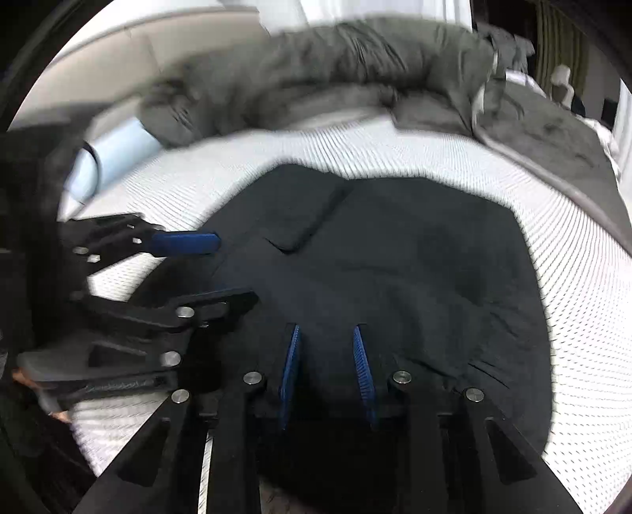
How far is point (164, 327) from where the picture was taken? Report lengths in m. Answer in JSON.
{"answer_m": 0.096}
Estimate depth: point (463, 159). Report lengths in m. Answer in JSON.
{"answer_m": 0.391}
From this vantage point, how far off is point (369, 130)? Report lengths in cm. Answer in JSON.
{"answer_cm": 48.3}
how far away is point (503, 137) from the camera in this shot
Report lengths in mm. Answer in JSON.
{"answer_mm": 397}
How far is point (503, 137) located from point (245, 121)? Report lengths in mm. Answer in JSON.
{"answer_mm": 647}
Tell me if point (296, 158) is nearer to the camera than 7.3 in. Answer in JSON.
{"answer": false}
